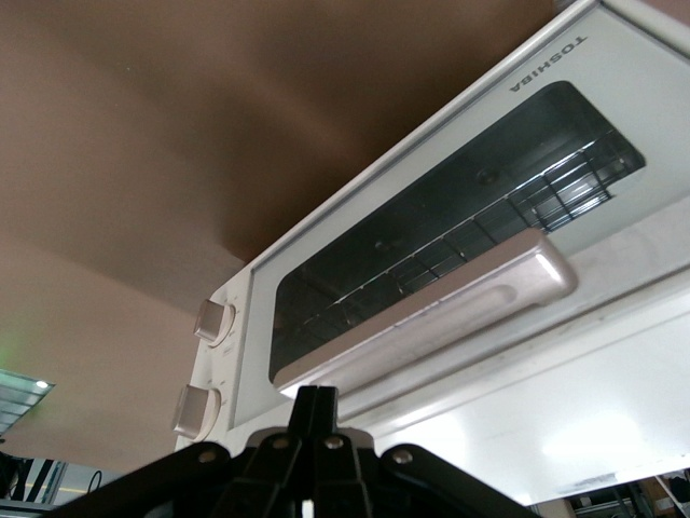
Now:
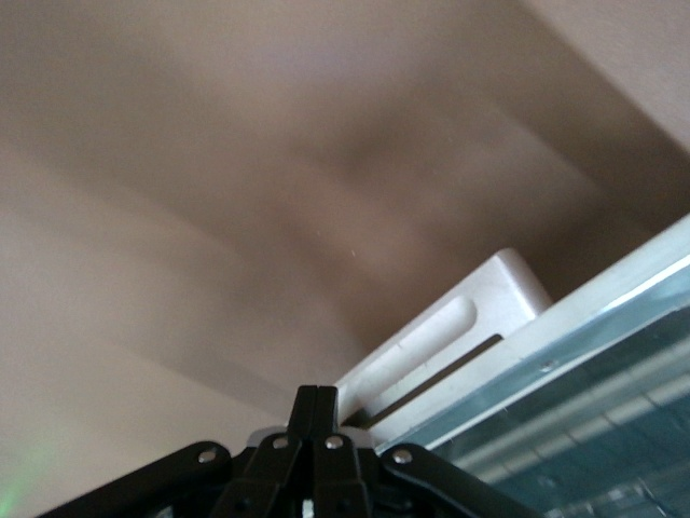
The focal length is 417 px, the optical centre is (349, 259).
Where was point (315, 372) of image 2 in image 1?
[170, 135]
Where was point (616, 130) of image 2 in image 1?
out of view
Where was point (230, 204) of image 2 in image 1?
out of view
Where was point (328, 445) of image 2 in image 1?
on the gripper
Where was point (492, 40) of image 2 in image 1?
out of view
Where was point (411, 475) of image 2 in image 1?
on the gripper
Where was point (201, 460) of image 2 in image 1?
on the gripper
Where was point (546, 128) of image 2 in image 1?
out of view
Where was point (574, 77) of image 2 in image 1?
out of view
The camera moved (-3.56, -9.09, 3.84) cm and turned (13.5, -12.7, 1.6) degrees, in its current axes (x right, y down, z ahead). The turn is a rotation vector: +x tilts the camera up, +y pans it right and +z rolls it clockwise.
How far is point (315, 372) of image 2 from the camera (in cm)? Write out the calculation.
In image 1: (170, 135)
Lens distortion: small
Corrected for the turn = (170, 135) rotated by (-13.5, 12.7, -1.6) degrees = (275, 245)
Parallax in y = 245 − 372 = -127 px
Pixels from centre = 245 − 259 = -14 px
Depth = (focal length × move down − pixels from centre × move ahead) / parallax = (417 × (-9.09) − (-14) × 3.84) / (-127) = (-3790.53 − (-53.76)) / (-127) = -3736.77 / (-127) = 29.4 cm
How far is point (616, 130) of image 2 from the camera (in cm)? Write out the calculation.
In image 1: out of view, so can't triangulate
Estimated depth ≈ 18.5 cm
